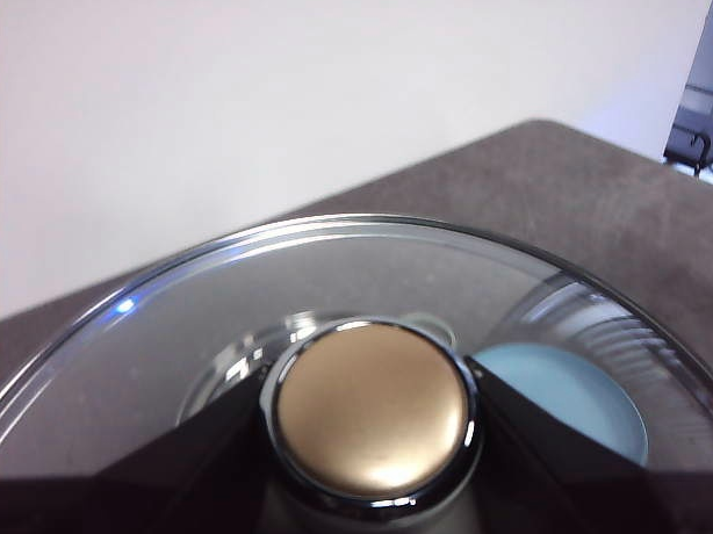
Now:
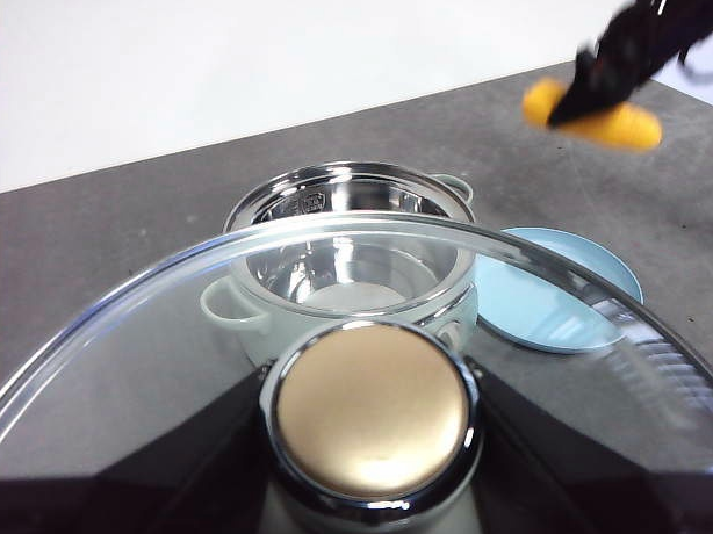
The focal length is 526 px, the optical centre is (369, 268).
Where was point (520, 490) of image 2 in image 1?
on the gripper
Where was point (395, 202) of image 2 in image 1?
hidden
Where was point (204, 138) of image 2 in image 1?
[144, 259]
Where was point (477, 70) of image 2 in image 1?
[426, 146]
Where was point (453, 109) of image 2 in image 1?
[407, 194]
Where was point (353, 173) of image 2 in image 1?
[314, 325]
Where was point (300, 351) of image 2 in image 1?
moved
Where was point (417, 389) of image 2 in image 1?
moved
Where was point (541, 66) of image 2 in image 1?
[488, 133]
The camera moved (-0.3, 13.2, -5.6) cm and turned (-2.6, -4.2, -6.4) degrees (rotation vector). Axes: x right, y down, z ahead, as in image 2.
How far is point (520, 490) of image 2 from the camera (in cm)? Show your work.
Match in image 1: it moves with the camera, so can't triangulate
Estimated depth ≈ 8.9 cm
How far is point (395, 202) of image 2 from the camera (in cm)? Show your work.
Match in image 1: hidden, so can't triangulate
Estimated depth ≈ 56.9 cm
